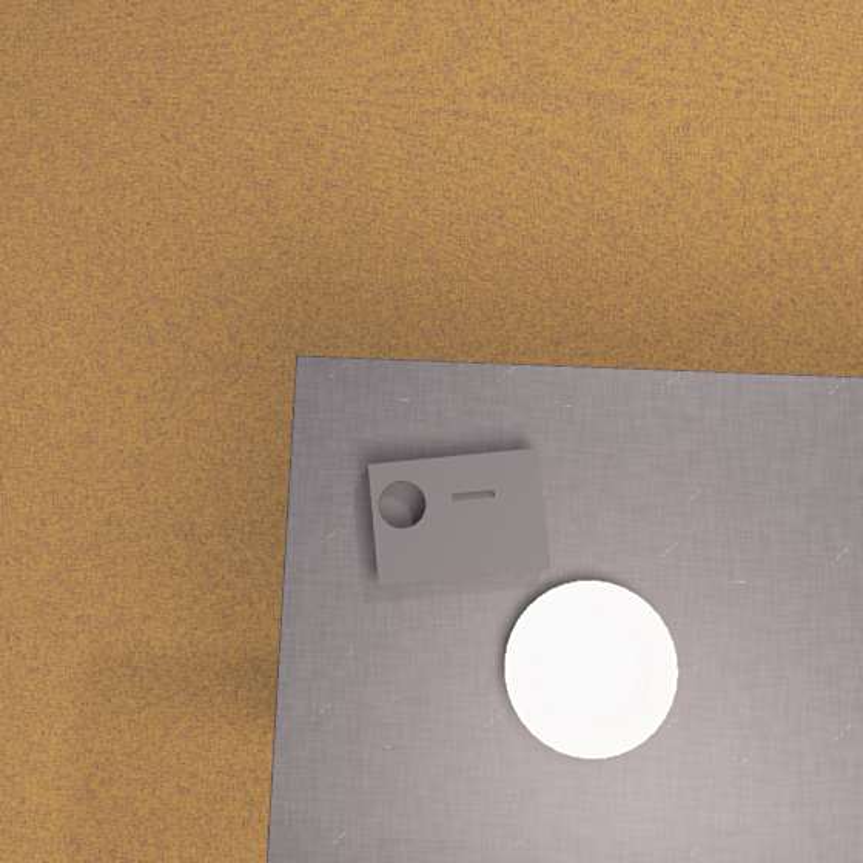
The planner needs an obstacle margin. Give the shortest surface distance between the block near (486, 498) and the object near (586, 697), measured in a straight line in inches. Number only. 0.9
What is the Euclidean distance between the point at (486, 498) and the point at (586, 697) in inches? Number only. 9.5
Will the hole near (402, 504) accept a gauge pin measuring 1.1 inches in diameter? Yes.
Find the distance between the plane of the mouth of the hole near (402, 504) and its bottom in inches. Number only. 1.0
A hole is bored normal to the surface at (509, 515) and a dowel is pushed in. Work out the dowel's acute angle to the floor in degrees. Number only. 90
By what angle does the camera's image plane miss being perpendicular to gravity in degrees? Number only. 7
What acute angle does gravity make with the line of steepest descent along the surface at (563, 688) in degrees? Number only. 90
